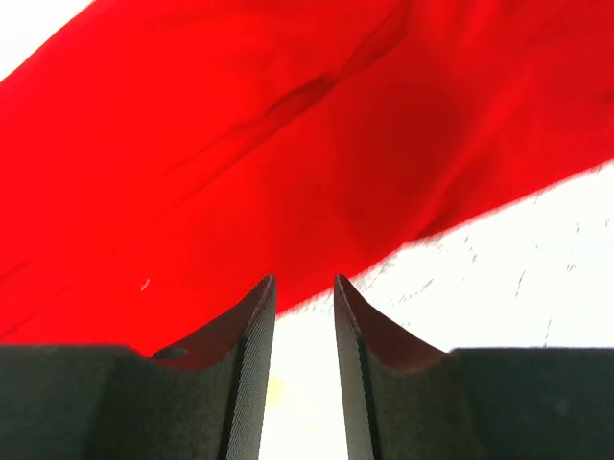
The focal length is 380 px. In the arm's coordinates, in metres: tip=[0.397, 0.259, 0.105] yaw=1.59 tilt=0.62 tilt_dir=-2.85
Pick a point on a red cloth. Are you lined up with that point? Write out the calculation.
Red cloth: at (197, 148)
Going straight down, the gripper lands at: (331, 230)
Offset right in the image ≈ -0.083 m
Offset up in the image ≈ 0.047 m
Image right, in the arm's axes = (cos(yaw), sin(yaw)) = (cos(1.59), sin(1.59)) = (-0.019, 1.000)
Image up, in the arm's axes = (-sin(yaw), cos(yaw)) = (-1.000, -0.019)
Move = offset right * image right + offset up * image up = -0.083 * (-0.019, 1.000) + 0.047 * (-1.000, -0.019) = (-0.045, -0.084) m
Goal = tip + move = (0.397, 0.259) + (-0.045, -0.084) = (0.352, 0.175) m
Length of the move = sqrt((-0.045)^2 + (-0.084)^2) = 0.095 m
Lined up (within 0.02 m)? 0.095 >= 0.02, so no
